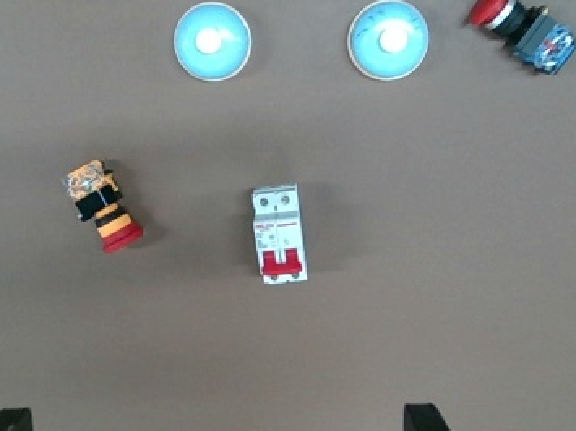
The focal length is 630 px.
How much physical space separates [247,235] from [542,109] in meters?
0.269

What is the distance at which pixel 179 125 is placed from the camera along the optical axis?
1.748ft

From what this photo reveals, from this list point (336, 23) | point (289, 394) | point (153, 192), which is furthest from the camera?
point (289, 394)

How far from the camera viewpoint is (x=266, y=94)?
525 millimetres

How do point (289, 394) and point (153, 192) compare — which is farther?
point (289, 394)

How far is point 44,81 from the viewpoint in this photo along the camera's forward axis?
0.525 meters

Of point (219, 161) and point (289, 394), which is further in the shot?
point (289, 394)

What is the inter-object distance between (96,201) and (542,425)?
451mm

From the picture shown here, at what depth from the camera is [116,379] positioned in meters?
0.594

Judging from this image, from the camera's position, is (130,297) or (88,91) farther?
(130,297)

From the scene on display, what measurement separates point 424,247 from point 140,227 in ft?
0.809

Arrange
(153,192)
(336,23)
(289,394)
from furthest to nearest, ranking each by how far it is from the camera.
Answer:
(289,394), (153,192), (336,23)

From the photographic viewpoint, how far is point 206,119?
531 millimetres

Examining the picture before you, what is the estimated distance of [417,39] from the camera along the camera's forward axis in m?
0.475

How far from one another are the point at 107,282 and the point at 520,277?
36.7cm

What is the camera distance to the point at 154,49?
51.7cm

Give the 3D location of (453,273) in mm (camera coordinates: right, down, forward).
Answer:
(144, 50, 560)

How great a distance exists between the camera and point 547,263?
0.555m

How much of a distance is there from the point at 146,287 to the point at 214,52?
0.224 metres

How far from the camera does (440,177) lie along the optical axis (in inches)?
21.21

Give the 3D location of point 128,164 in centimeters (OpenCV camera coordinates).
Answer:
(-13.9, -4.5, 54.2)

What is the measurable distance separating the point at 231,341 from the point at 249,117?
0.206m

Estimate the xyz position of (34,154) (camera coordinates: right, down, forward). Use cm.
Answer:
(-22.3, -5.4, 54.1)
